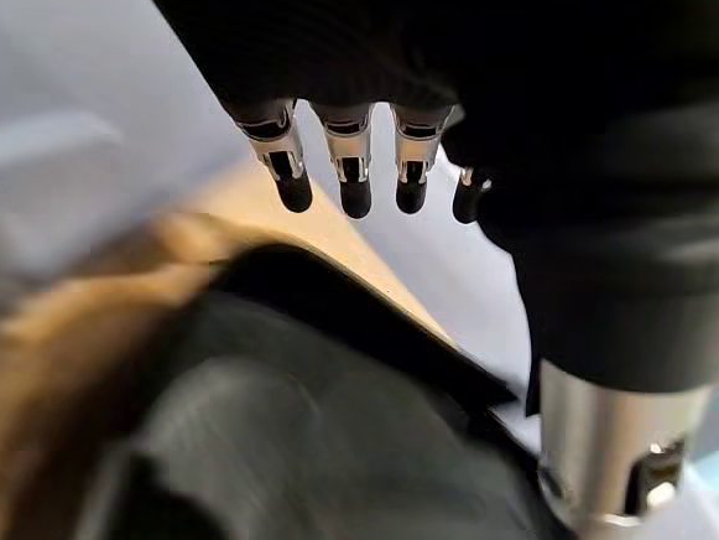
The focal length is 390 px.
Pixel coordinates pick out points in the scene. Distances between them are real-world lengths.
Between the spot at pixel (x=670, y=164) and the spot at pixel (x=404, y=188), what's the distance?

About 5.4 in

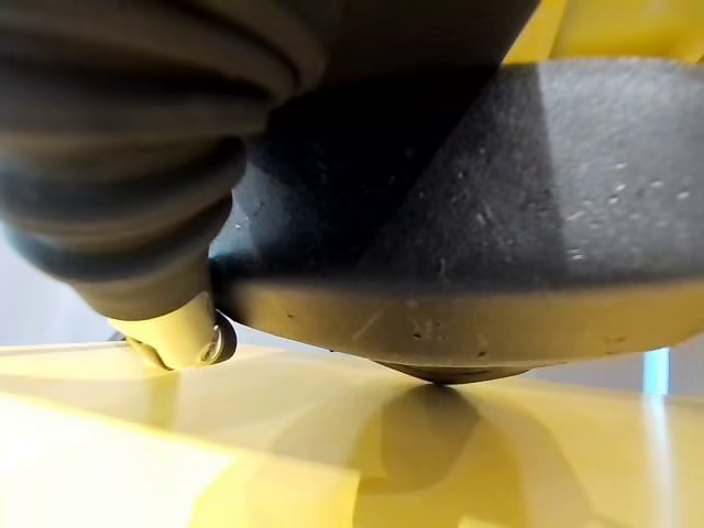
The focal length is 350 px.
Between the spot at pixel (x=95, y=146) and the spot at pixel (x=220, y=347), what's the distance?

About 2.7 in

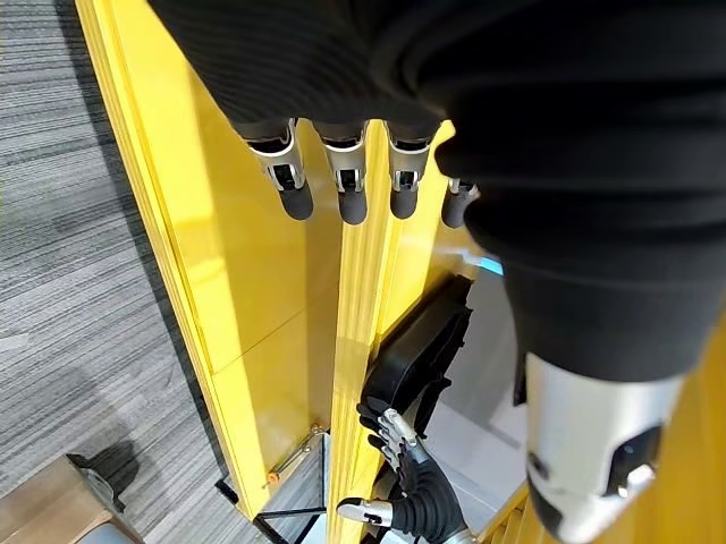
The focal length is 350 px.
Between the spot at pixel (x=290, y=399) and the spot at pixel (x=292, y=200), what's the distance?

About 38.1 in

